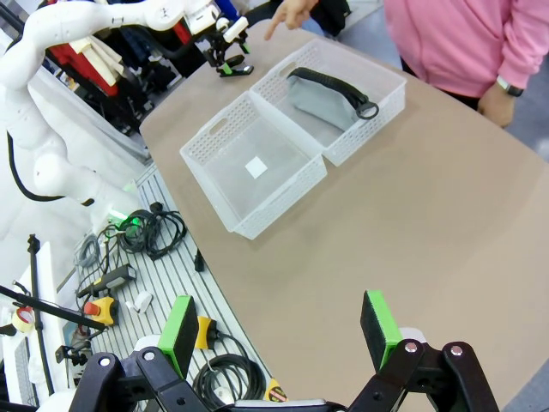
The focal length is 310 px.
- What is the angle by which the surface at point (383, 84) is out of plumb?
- Roughly 13°.
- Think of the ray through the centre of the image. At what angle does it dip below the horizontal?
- Roughly 53°.
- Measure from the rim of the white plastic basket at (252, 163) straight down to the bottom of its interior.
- Roughly 7.1 cm.
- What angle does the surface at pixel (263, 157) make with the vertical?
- Roughly 89°.
